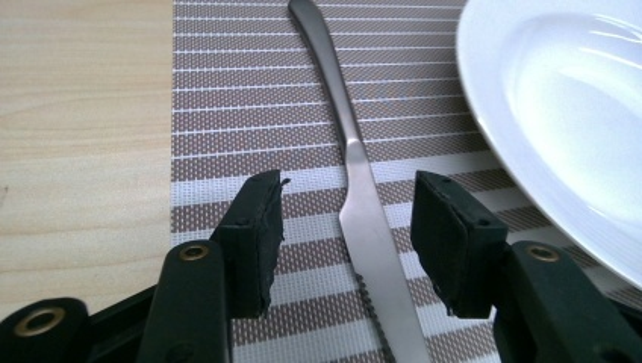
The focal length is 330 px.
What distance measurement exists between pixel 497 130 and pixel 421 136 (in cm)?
4.1

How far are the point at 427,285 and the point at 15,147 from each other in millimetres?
181

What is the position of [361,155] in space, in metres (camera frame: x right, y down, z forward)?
(0.020, -0.012, 0.158)

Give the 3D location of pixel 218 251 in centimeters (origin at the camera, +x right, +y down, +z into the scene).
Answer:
(-2.2, 1.5, 7.1)

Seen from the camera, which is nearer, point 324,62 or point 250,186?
point 250,186

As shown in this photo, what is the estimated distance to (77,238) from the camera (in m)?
0.124

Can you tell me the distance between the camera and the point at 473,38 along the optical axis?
161 mm

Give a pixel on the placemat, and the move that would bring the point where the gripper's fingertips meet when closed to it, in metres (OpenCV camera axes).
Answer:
(229, 114), offset (-0.054, -0.039, 0.046)

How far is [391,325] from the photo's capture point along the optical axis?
128 mm

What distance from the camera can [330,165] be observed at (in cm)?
15.5

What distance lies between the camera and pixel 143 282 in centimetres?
12.1

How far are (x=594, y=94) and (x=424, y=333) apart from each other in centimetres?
18.4

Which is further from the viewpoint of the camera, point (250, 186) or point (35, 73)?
point (35, 73)

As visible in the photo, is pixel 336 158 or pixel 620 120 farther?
pixel 620 120

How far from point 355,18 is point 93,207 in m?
0.176

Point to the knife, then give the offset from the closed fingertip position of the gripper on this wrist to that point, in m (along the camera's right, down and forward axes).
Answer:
(361,198), offset (0.008, 0.002, 0.036)

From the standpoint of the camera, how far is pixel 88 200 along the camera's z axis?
0.427ft

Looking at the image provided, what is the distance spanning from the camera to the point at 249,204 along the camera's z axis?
8.2cm

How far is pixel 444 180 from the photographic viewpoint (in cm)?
9.1
